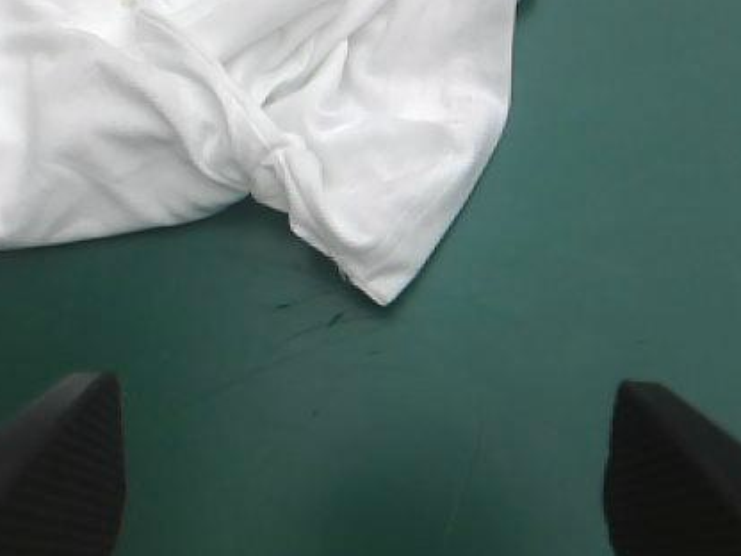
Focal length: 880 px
Q1. Move the jaws to point at the cloth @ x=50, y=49: how far each way? Report lengths in centimeters.
A1. left: 11.0 centimeters / up: 1.5 centimeters

Q2. How far should I advance the hand so its fingertips are level with the cloth? Report lengths in centimeters.
A2. 21.0 centimeters

